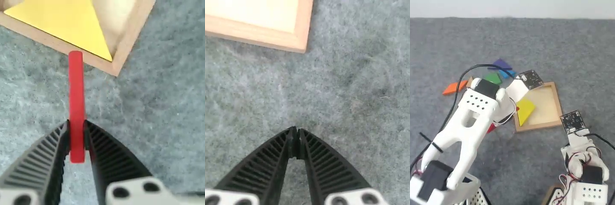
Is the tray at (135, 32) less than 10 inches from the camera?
yes
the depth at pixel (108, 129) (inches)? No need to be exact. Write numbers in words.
eight inches
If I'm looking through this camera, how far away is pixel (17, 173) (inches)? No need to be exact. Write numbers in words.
three inches
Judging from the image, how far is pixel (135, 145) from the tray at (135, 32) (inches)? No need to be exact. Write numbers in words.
four inches
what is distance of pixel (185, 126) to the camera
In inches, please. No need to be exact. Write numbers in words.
eight inches
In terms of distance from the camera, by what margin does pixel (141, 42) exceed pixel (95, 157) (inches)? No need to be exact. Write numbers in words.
three inches
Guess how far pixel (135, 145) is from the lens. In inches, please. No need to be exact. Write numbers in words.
eight inches
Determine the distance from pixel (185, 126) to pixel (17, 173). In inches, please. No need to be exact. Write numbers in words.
seven inches
